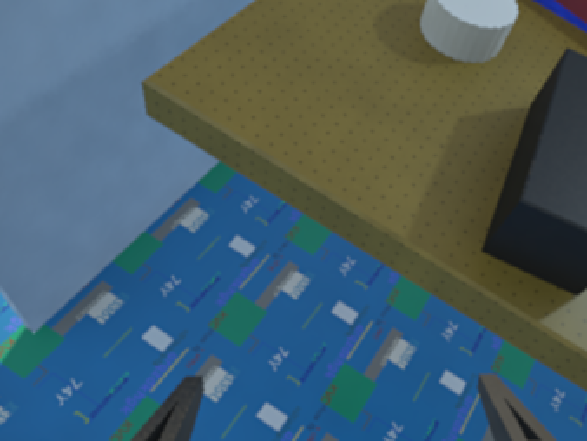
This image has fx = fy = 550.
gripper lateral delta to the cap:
Right by 0.078m
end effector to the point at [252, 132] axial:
0.173m
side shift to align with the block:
Right by 0.106m
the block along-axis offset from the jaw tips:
0.129m
